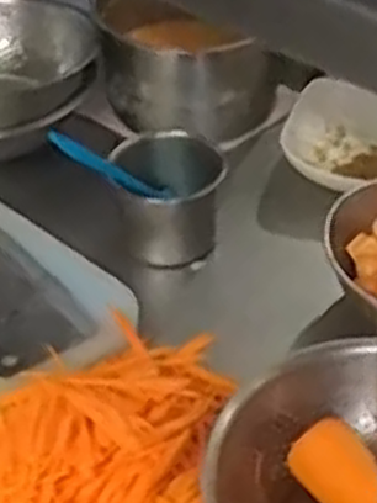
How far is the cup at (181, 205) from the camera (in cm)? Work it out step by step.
Edges: (166, 131), (166, 269)
Actual size ≈ 12.2 cm
Size in the image = 269 - 131 = 138 px
Focal length ≈ 970 px
Distance = focal length × actual size / size in the image = 970 × 12.2 / 138 = 85.8 cm
